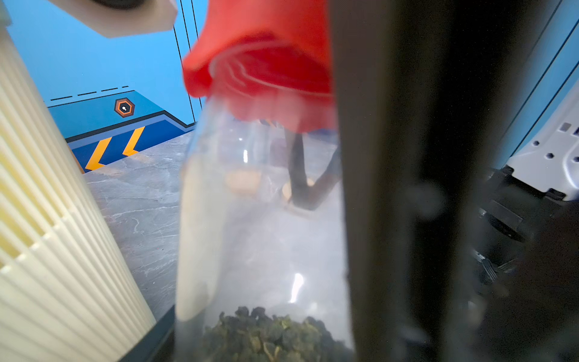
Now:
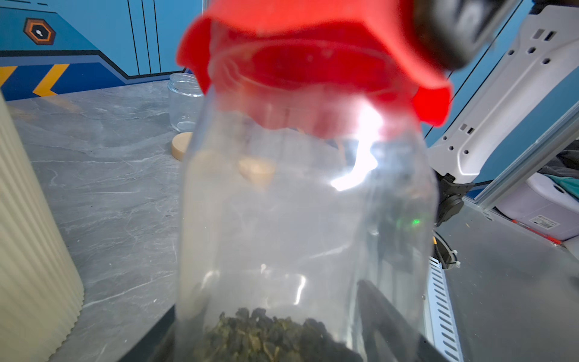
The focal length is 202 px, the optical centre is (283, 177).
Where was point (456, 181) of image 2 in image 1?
[567, 198]
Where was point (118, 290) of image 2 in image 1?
hidden
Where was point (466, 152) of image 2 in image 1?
[577, 159]
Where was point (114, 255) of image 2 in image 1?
hidden
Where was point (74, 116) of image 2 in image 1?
[149, 169]
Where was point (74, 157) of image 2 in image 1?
[150, 205]
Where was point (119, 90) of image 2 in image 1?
[180, 139]
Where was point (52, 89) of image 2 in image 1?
[135, 148]
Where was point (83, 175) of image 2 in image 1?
[156, 221]
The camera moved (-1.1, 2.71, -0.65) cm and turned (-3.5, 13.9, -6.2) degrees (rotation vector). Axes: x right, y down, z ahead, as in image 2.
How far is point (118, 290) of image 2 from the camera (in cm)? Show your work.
Same point in image 1: hidden, so can't triangulate
Estimated depth ≈ 21.9 cm
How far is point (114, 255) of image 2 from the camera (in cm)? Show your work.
Same point in image 1: hidden, so can't triangulate
Estimated depth ≈ 24.3 cm
